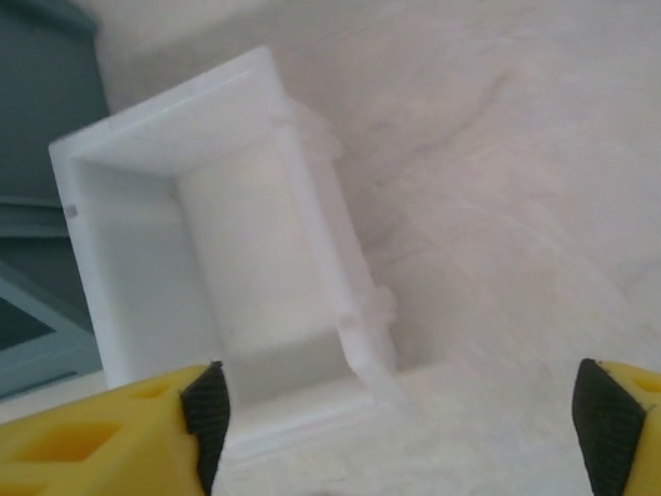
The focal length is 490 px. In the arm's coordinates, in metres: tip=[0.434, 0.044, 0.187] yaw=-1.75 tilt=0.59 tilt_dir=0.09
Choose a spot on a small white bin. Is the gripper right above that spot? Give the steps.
Small white bin: at (215, 244)
Spot straight below the gripper: (457, 303)
Gap right in the picture ≈ -0.143 m
Gap up in the picture ≈ 0.034 m
Picture right, in the arm's axes = (cos(yaw), sin(yaw)) = (cos(-1.75), sin(-1.75)) = (-0.178, -0.984)
Picture up, in the arm's axes = (-sin(yaw), cos(yaw)) = (0.984, -0.178)
Move = gap right · picture right + gap up · picture up = -0.143 · (-0.178, -0.984) + 0.034 · (0.984, -0.178) = (0.059, 0.135) m
Target = tip + move = (0.434, 0.044) + (0.059, 0.135) = (0.493, 0.179) m
Distance to move = √(0.059² + 0.135²) = 0.147 m
Lined up (within 0.02 m)? 0.147 ≥ 0.02, so no
